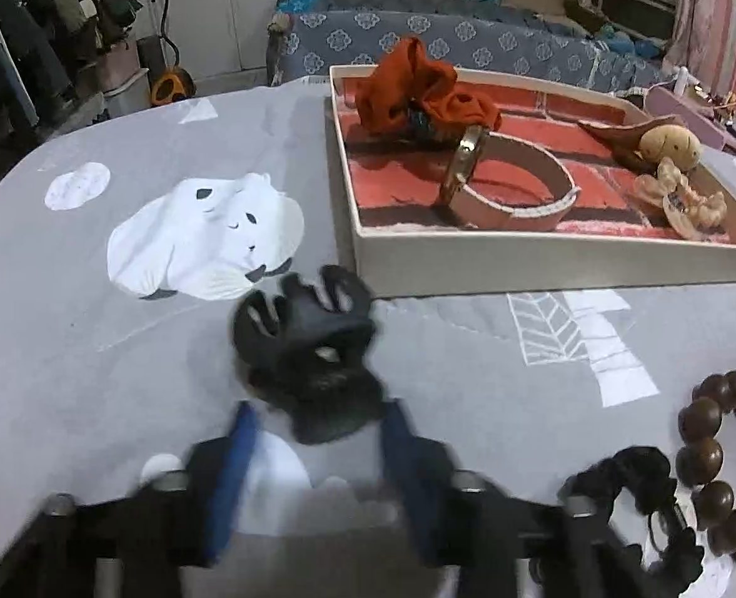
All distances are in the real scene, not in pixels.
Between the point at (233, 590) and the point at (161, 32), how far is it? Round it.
315 centimetres

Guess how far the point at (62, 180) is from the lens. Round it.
22 centimetres

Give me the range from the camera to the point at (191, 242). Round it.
17 centimetres

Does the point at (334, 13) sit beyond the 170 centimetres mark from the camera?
no

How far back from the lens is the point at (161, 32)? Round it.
201 centimetres

